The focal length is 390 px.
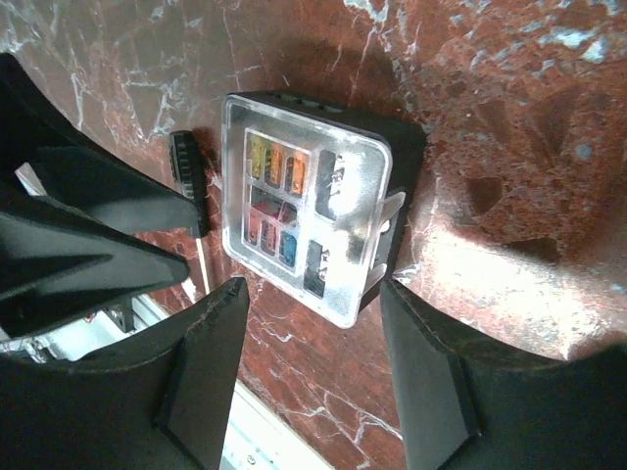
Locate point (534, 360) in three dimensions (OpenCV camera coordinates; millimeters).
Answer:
(40, 23, 71)

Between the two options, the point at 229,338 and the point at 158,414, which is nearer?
the point at 158,414

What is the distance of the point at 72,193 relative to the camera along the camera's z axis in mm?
205

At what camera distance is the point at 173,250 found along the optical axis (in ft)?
1.06

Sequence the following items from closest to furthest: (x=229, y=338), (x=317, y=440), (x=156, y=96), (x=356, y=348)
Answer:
1. (x=229, y=338)
2. (x=356, y=348)
3. (x=156, y=96)
4. (x=317, y=440)

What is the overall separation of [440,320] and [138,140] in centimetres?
27.7

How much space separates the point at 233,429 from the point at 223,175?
0.902ft

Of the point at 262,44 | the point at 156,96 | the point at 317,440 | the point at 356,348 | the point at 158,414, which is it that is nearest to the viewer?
the point at 158,414

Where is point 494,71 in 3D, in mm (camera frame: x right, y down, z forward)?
(63, -59, 134)

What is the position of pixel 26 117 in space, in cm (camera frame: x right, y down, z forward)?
(-13.9, -5.8, 18.3)

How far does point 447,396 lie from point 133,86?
292mm

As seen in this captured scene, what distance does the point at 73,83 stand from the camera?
33.1 centimetres

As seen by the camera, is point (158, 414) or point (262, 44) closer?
point (158, 414)

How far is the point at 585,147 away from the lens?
12.6 centimetres

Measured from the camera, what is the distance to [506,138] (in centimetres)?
13.9

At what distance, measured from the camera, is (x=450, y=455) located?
75mm

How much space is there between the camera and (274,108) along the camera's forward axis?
0.510ft

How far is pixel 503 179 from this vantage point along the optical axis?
0.14 meters

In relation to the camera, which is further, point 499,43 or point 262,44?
point 262,44

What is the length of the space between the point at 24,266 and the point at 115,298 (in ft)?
0.12

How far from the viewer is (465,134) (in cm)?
14.8

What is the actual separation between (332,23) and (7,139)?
0.17m

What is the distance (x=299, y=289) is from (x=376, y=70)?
103 mm
